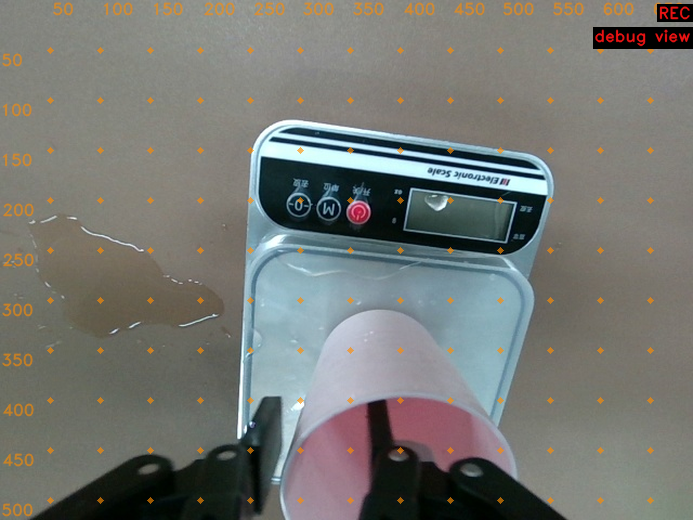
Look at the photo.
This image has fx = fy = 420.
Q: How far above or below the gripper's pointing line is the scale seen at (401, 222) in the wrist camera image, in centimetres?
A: Up 7.9 centimeters.
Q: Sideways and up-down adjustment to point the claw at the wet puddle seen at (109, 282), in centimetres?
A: Left 12.3 centimeters, then up 4.6 centimeters.
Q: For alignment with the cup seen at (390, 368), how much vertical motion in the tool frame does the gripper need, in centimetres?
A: Up 2.6 centimeters.
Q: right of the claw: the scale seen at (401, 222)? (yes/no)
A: Yes.
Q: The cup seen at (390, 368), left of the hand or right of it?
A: Right.
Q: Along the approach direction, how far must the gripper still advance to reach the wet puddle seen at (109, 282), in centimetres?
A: About 7.1 centimeters.
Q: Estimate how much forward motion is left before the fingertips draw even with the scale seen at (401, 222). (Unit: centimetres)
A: About 4.7 centimeters.
